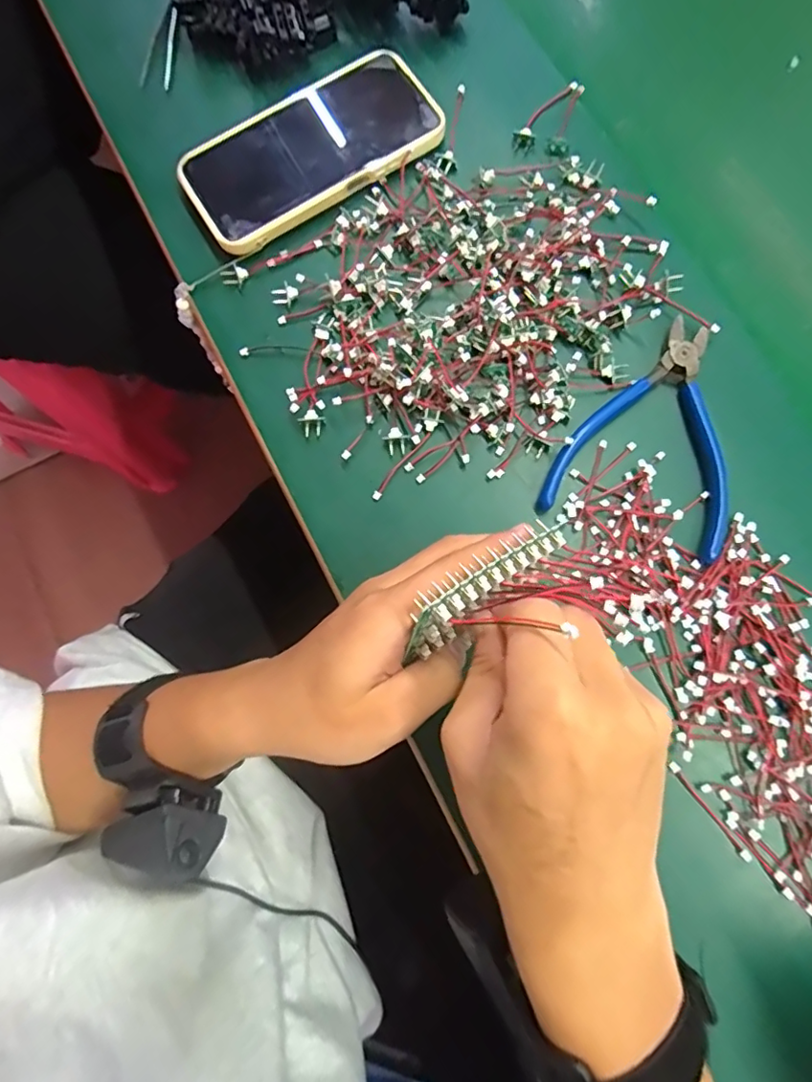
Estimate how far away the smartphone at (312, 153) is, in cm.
35.8
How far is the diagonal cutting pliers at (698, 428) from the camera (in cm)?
32.4
